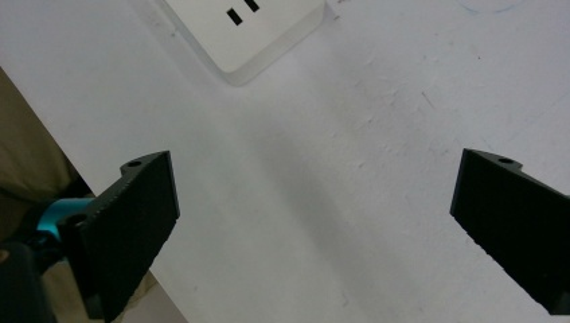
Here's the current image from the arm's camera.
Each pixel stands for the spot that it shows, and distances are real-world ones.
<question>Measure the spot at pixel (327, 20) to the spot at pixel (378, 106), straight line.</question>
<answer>approx. 75 millimeters</answer>
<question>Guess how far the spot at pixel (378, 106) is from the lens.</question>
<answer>approx. 212 millimeters</answer>
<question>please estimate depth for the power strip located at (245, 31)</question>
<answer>approx. 190 millimeters</answer>
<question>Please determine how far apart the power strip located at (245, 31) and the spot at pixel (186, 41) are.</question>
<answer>approx. 58 millimeters</answer>
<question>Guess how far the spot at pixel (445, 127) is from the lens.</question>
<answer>approx. 210 millimeters</answer>
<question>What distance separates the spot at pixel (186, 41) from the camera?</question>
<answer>approx. 220 millimeters</answer>
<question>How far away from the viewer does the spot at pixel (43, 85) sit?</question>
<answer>approx. 223 millimeters</answer>
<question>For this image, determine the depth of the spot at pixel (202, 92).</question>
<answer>approx. 218 millimeters</answer>
